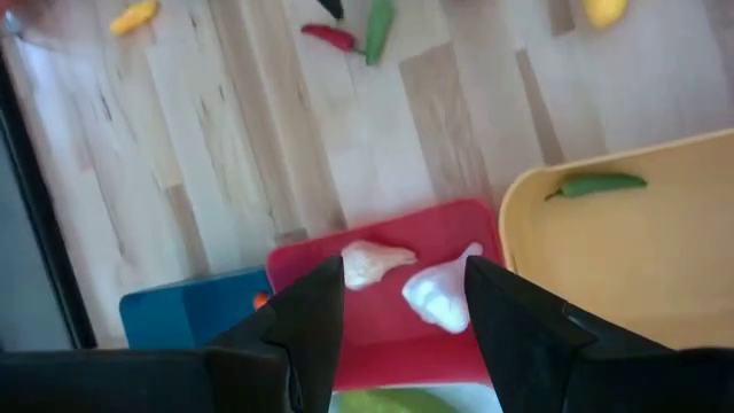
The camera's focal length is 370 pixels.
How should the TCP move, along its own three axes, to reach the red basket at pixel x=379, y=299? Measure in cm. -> left by 0.3 centimeters, then down by 14.2 centimeters, then forward by 20.2 centimeters
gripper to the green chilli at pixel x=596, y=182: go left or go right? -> right
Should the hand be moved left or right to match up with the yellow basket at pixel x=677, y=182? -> right
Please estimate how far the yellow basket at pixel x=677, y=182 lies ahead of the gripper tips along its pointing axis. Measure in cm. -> about 15.4 centimeters
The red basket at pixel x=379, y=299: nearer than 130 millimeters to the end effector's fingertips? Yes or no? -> no
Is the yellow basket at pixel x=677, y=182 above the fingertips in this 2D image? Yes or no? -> yes
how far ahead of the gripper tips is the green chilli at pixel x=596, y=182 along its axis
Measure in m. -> about 0.161 meters
